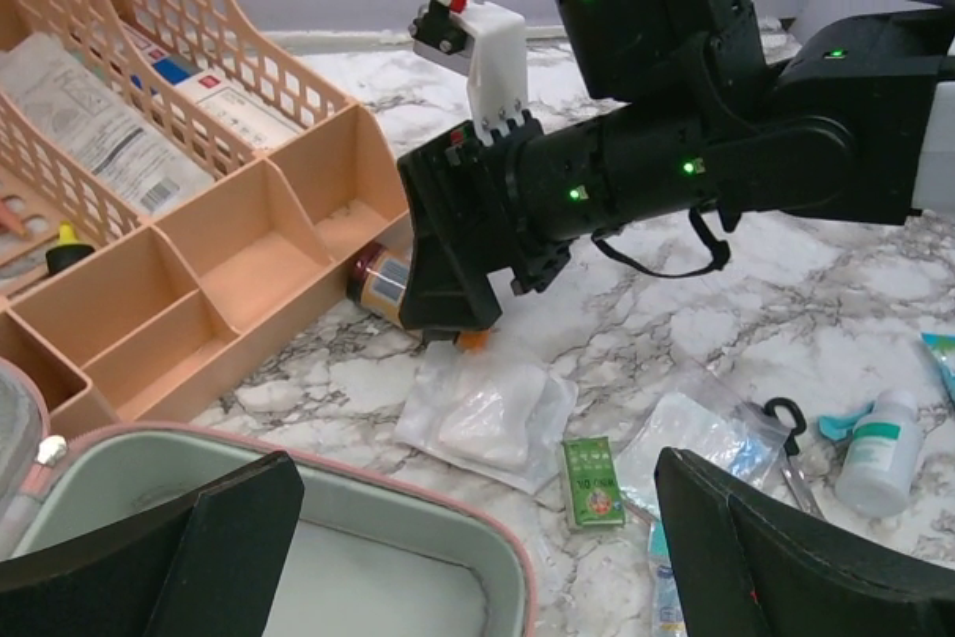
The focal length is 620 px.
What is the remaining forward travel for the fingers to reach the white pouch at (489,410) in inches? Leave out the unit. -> 6.3
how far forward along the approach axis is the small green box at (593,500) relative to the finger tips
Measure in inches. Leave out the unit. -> 4.4
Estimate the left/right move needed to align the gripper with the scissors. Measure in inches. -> right: 8.7
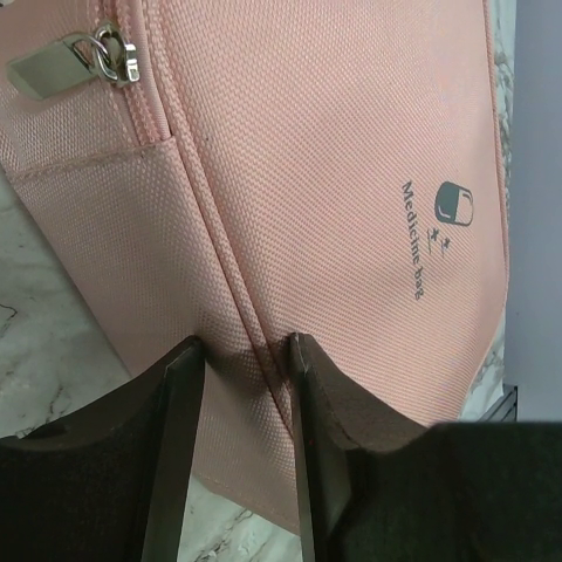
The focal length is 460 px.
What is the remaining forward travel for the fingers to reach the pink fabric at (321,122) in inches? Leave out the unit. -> 2.1
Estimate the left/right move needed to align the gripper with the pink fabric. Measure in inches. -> right: 1.0
